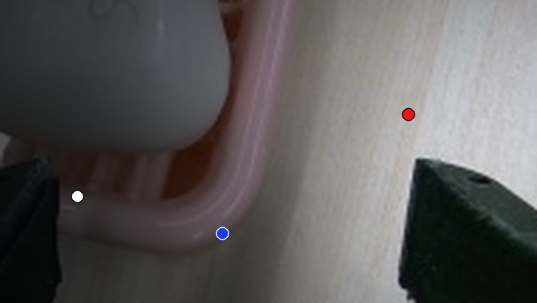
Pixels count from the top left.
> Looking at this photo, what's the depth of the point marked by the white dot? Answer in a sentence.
That's 11.7 cm.
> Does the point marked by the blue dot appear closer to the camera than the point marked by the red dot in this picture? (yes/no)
Yes.
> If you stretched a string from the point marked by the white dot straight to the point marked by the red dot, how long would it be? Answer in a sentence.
My estimate is 8.5 cm.
